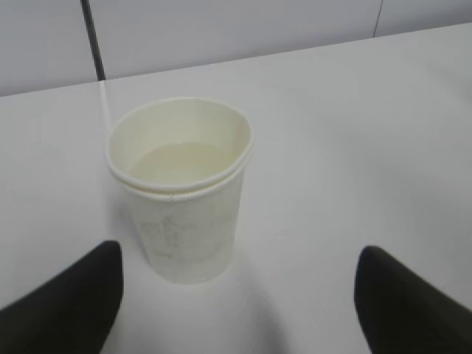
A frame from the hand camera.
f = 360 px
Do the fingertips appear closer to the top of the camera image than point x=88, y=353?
yes
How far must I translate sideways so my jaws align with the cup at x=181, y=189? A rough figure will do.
2 cm to the left
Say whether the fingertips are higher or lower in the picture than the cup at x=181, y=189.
lower
